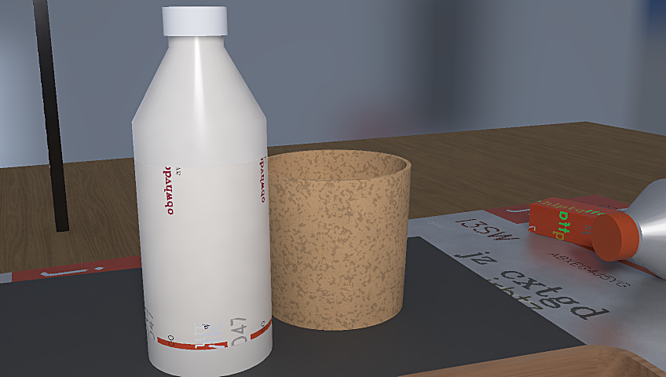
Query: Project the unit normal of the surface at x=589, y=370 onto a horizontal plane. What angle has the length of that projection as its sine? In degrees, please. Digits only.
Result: 90
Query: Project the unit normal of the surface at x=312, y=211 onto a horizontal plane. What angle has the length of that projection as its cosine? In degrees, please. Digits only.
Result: 2
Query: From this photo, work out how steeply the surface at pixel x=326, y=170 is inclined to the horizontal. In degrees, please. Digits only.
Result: 88
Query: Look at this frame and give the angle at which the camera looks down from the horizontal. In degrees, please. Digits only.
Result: 14
